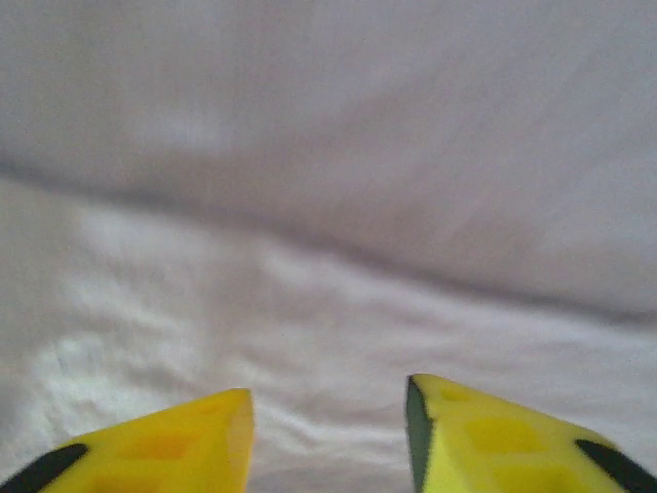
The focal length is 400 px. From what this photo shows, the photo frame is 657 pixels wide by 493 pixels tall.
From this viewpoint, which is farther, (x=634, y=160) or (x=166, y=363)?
(x=166, y=363)

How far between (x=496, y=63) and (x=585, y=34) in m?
0.024

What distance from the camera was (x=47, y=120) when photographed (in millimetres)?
120

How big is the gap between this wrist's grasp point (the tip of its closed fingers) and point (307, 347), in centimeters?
5.7

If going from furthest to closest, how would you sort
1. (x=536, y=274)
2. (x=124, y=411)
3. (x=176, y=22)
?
(x=124, y=411), (x=536, y=274), (x=176, y=22)

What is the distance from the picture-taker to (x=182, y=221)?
132mm

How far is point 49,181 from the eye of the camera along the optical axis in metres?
0.127

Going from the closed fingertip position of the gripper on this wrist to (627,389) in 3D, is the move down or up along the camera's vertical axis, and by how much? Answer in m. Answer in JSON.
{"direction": "down", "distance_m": 0.021}

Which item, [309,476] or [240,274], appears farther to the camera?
[309,476]

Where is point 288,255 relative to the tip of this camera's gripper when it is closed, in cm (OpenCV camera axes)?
(-1.3, -3.2, 4.3)

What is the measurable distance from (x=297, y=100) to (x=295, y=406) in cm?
11.5

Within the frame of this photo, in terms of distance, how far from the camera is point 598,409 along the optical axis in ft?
0.525

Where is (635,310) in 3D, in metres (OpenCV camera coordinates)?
(0.111, 0.023, 0.142)

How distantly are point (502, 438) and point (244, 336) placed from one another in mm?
99

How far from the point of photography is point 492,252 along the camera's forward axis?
13.5 centimetres

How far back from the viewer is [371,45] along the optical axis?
0.112m

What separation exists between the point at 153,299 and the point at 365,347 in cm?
7.9

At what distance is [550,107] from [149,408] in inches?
7.06

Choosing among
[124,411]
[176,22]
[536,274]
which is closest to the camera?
[176,22]

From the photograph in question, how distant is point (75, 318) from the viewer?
5.78 inches

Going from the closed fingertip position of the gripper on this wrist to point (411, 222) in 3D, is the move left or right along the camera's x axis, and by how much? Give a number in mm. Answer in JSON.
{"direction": "right", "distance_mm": 27}

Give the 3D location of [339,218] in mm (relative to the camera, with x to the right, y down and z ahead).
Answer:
(5, -9, 131)

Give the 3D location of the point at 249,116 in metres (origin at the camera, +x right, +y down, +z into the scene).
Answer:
(-0.022, -0.039, 0.119)

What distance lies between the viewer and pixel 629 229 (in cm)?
13.1

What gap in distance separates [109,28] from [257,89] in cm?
4.3

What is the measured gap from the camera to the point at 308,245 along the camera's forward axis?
0.442 ft

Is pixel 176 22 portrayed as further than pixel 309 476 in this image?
No
